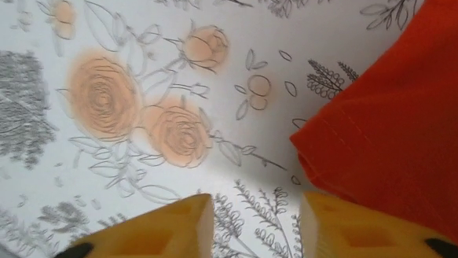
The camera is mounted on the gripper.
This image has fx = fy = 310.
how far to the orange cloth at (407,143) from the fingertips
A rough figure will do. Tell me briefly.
The gap from the gripper tips to the orange cloth at (407,143) is around 5 centimeters.
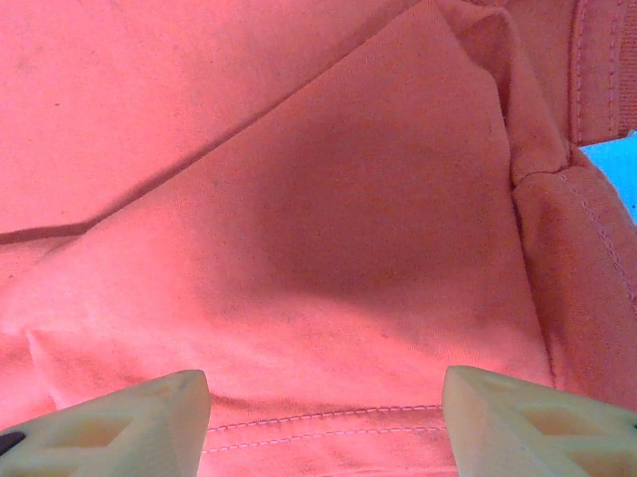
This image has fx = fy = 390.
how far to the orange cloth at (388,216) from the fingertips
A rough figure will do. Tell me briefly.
The gap from the gripper tips to the orange cloth at (388,216) is around 6 centimeters.
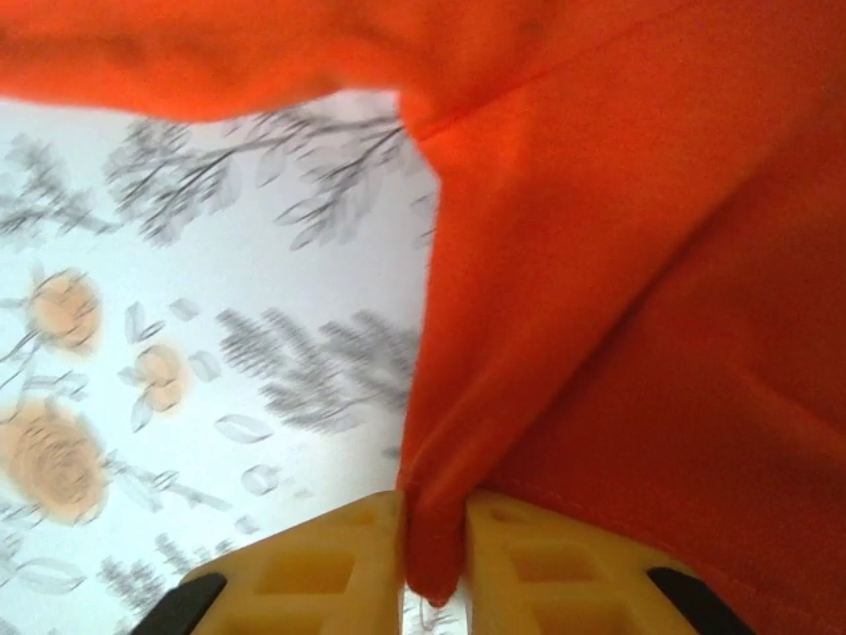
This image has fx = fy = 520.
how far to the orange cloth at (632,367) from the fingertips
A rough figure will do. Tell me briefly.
The gap from the gripper tips to the orange cloth at (632,367) is around 4 centimeters.
